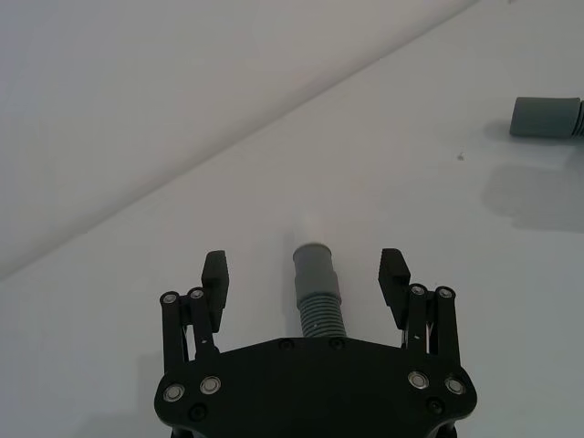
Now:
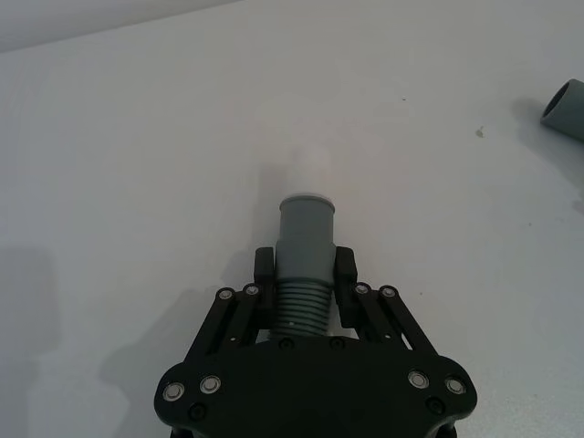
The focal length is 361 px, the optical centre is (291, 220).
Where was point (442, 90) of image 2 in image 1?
[420, 137]
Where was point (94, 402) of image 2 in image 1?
hidden
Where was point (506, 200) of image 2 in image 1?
[493, 199]
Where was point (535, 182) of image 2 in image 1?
[516, 180]
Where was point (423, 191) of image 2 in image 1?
[420, 211]
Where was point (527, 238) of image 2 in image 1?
[519, 223]
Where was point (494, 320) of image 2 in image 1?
[501, 290]
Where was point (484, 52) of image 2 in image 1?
[450, 98]
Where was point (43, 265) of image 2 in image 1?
hidden
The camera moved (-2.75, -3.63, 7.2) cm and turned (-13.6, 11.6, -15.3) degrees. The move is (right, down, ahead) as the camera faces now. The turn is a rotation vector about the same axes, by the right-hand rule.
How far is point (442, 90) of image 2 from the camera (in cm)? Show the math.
In image 1: (420, 137)
Lens distortion: small
Without the rotation = (420, 137) rotated by (13.6, -11.6, 15.3) degrees = (378, 78)
Parallax in x = 378 - 442 = -64 px
Pixels from centre = 378 - 291 = 87 px
Depth = (focal length * move right - pixels from centre * move ahead) / parallax = (361 * (-2.75) - 87 * 7.2) / (-64) = (-992.75 - 626.4) / (-64) = -1619.15 / (-64) = 25.3 cm
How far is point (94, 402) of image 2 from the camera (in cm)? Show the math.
In image 1: hidden, so can't triangulate
Depth: about 14.0 cm
